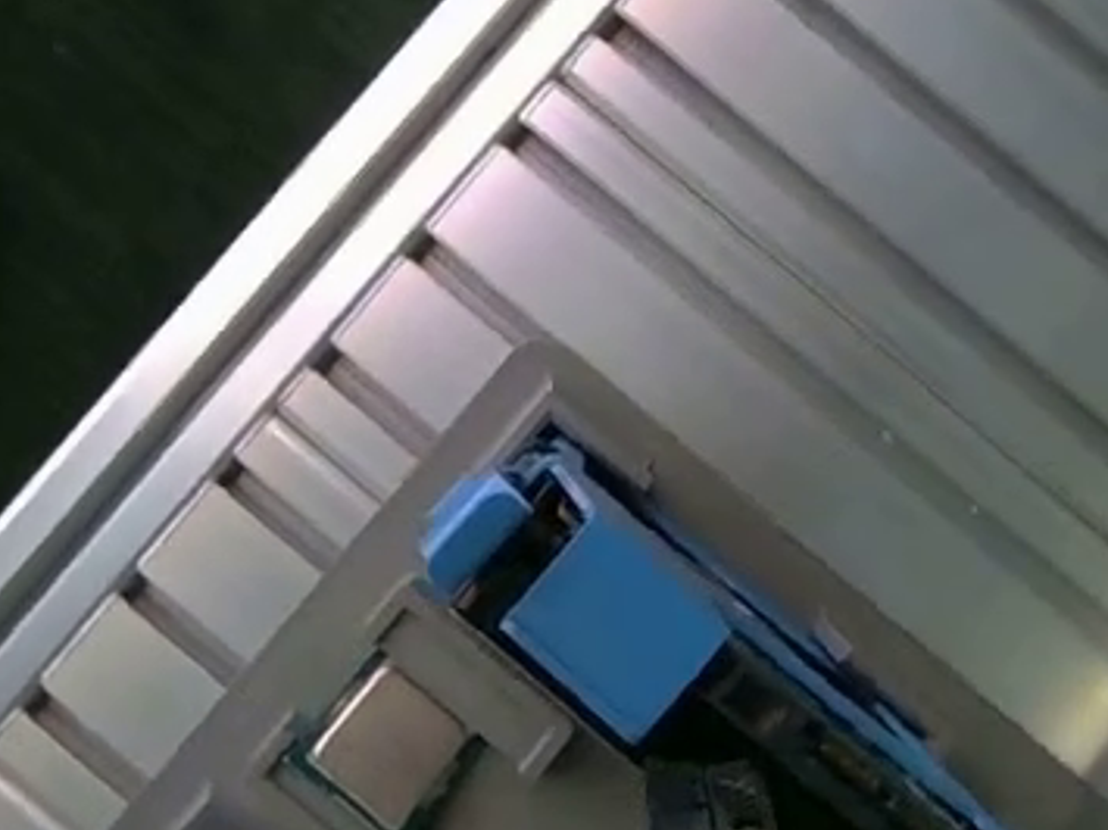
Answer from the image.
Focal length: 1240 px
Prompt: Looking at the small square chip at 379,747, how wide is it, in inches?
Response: It measures about 1.3 inches.

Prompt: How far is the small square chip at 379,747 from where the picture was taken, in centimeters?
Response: The camera is 31.0 centimeters from the small square chip at 379,747.

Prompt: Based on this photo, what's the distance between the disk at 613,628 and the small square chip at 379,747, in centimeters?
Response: approx 16.3 centimeters

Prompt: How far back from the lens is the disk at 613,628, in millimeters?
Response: Somewhere near 174 millimeters.

